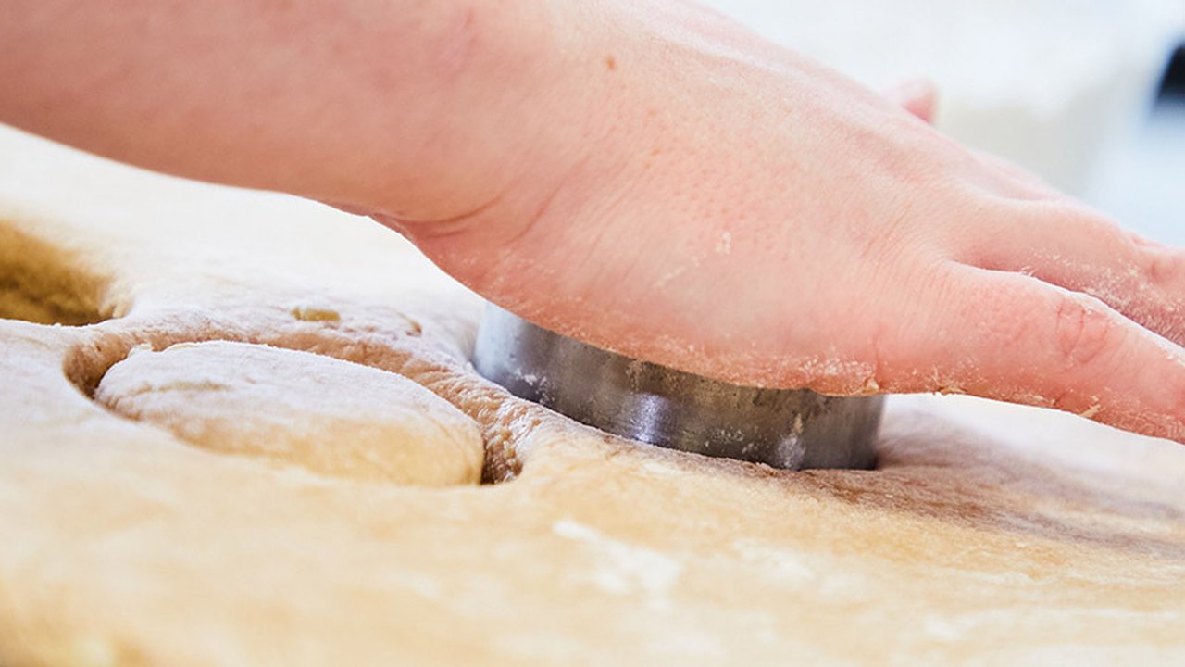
What is the distance between the camera and the cut dough round at (297, 412)?
(a) 13.1 cm
(b) 22.9 cm
(b)
So how much further back is the spot at (1120, 264) than the spot at (467, 50), then?
(a) 1.7 cm
(b) 0.9 cm
(c) 6.0 cm
(d) 3.1 cm
(c)
Work out which of the spot at (201, 20) and the round cookie cutter at (676, 400) is closer to the camera.
(a) the spot at (201, 20)
(b) the round cookie cutter at (676, 400)
(a)
camera to the spot at (492, 350) distance pls
(a) 49.1 cm
(b) 29.9 cm
(b)
